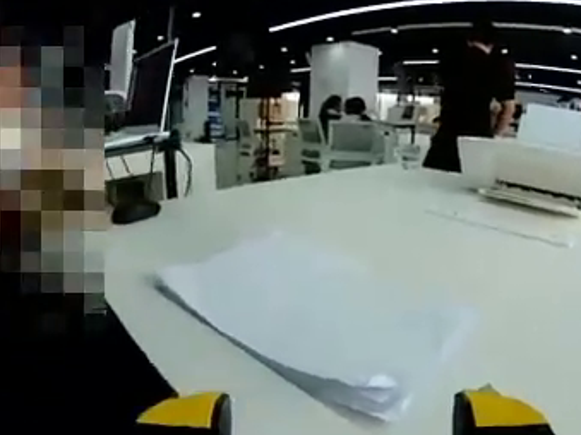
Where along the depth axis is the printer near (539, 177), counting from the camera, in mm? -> approximately 739 millimeters
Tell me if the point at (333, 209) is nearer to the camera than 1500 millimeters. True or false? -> true
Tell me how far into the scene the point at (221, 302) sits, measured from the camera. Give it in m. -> approximately 0.338 meters
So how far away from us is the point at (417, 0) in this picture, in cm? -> approximately 373.9 centimeters
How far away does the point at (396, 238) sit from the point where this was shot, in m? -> approximately 0.518 meters
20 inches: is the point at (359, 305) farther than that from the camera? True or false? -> false
